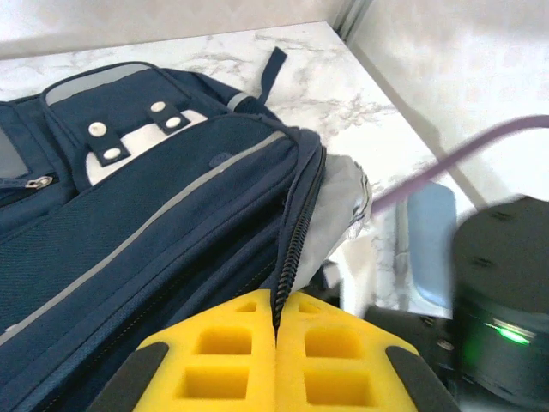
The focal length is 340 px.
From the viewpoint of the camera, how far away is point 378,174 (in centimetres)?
50.3

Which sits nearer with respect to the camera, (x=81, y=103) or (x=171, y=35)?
(x=81, y=103)

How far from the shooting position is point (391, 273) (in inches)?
16.87

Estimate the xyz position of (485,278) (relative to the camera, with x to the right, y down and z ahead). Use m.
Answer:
(0.072, 0.025, 0.113)

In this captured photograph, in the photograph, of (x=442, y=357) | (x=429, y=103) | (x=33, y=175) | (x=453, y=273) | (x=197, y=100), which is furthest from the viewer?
(x=429, y=103)

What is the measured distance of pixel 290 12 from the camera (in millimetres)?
583

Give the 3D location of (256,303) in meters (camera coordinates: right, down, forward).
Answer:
(-0.004, 0.024, 0.082)

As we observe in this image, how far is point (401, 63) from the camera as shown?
60.2 centimetres

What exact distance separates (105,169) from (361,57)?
55.1 cm

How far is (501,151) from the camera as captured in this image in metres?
0.51

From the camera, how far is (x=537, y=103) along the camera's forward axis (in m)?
0.45

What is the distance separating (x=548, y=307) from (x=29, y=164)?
14.67 inches

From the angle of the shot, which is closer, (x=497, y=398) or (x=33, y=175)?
(x=497, y=398)

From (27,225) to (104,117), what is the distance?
12.9 centimetres

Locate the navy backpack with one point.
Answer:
[137,215]

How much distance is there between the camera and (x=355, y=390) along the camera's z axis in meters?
0.06

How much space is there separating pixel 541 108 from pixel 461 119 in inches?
4.31

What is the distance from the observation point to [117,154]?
320 mm
